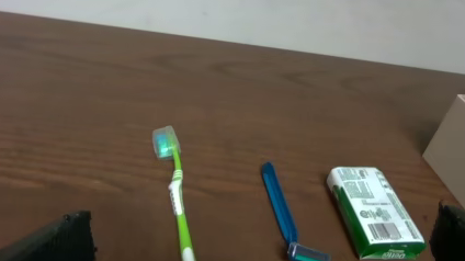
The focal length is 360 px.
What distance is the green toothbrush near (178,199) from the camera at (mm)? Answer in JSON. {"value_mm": 297}
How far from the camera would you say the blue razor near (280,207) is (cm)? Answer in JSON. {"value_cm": 31.5}
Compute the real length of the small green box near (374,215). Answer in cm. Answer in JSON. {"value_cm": 8.6}
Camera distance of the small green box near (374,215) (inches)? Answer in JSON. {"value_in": 11.9}
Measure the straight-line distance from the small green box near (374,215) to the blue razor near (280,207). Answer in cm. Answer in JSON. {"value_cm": 8.0}
